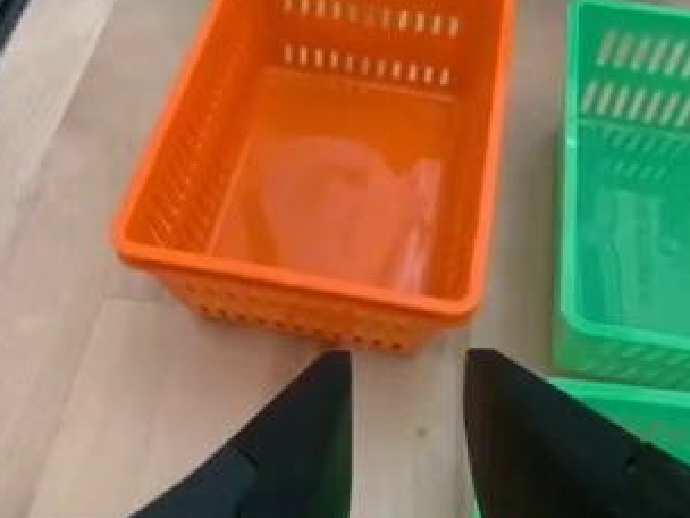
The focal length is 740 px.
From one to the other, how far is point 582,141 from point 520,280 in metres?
0.073

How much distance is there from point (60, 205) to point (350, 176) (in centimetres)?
11.8

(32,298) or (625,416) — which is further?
(32,298)

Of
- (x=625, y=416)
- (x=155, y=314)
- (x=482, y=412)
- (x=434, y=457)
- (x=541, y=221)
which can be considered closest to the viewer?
(x=482, y=412)

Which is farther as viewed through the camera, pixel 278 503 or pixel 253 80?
pixel 253 80

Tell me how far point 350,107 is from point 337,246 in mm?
70

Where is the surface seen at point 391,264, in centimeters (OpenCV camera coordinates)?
(1.7, 0.2, 27.8)

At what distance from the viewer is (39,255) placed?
28.4 centimetres

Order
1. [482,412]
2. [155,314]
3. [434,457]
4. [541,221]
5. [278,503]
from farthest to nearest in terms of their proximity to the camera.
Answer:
[541,221], [155,314], [434,457], [482,412], [278,503]

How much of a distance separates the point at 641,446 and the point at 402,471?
177 mm

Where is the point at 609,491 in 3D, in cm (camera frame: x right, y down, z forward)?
(2.3, 2.0, 6.5)

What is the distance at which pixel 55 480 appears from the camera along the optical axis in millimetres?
240

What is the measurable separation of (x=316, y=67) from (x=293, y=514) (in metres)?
0.283

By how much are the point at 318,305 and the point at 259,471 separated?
156 mm

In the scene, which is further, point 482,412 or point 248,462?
point 482,412

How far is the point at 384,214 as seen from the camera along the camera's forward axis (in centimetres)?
29.0

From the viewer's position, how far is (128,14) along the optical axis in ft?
1.163

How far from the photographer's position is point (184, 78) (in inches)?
9.88

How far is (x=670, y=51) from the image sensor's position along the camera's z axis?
296 millimetres

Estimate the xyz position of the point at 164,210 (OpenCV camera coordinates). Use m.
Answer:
(-0.060, -0.016, 0.245)

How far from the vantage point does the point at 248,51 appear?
0.301 meters

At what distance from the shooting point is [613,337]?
20.9cm

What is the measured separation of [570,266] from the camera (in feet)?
0.705
